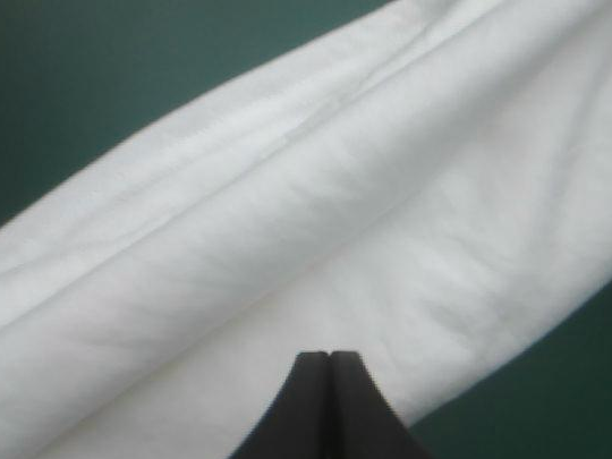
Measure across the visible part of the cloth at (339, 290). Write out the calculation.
Physical size ≈ 13.5 cm
Edges: (236, 78), (401, 416)
Size in pixels = √((401 - 236)² + (416 - 78)²) = 376 px
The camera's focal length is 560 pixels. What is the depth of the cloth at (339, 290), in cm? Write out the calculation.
Distance = focal length · physical size / size in pixels = 560 · 13.5 / 376 = 20.1 cm
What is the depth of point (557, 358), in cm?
21.0
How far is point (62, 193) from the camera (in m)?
0.20
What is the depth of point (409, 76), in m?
0.19
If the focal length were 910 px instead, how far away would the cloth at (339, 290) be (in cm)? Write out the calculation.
Distance = focal length · physical size / size in pixels = 910 · 13.5 / 376 = 32.7 cm
